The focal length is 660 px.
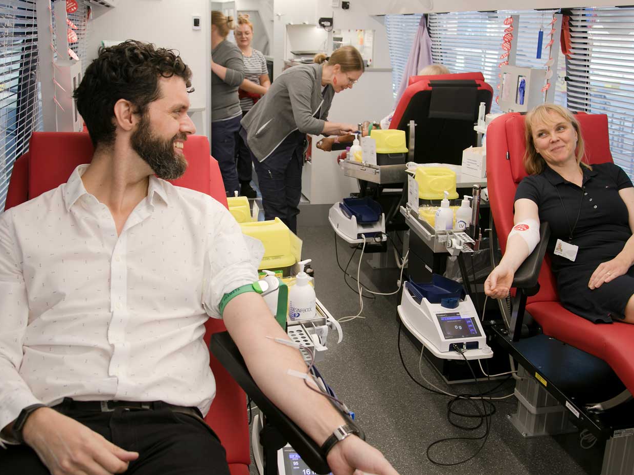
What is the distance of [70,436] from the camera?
124 centimetres

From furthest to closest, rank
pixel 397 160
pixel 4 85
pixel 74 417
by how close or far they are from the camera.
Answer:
pixel 397 160 > pixel 4 85 > pixel 74 417

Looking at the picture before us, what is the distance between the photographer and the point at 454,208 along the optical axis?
2.86 m

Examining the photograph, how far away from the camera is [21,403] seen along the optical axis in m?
1.28

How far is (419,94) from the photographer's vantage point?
3802mm

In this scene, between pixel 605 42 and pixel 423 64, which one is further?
pixel 423 64

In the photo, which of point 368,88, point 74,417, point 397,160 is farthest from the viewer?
point 368,88

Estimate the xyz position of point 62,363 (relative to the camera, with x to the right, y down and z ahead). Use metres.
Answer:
(-0.55, 0.27, 1.42)

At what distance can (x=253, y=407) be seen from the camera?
258 centimetres

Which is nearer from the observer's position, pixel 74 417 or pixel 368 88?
pixel 74 417

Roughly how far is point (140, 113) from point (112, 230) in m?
0.30

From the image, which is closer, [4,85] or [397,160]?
[4,85]

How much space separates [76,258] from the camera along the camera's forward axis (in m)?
1.52

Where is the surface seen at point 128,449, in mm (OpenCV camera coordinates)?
(-385, 433, 1353)

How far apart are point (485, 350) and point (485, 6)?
2.16 m

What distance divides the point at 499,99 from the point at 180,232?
7.48 feet

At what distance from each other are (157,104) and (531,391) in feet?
5.67

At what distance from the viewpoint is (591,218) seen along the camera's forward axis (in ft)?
8.26

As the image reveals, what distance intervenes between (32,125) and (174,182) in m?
1.02

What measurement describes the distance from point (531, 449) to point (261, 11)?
5.54 m

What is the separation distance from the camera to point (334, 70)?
11.9 feet

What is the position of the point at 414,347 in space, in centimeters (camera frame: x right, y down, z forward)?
(48, 54, 325)

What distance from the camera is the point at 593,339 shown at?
2.11 metres
